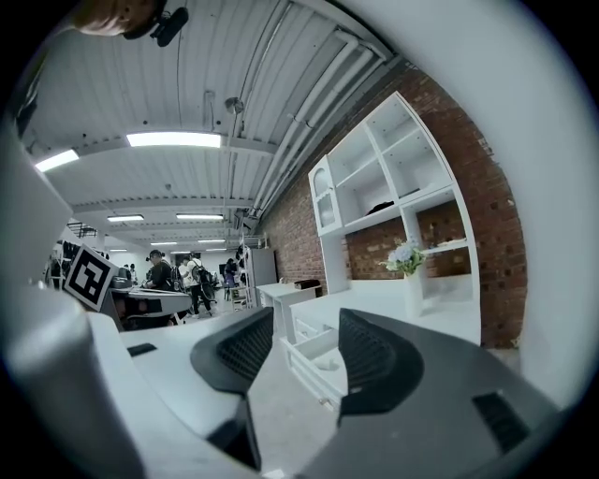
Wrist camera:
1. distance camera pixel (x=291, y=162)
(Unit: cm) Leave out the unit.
195.8
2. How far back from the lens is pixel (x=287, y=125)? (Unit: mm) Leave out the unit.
1612
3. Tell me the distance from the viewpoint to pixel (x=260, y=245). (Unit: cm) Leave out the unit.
307.6
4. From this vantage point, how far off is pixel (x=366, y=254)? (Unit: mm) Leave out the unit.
1126
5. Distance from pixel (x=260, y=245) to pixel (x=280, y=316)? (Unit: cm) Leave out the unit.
177.9
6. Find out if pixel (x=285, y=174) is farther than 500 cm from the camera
no
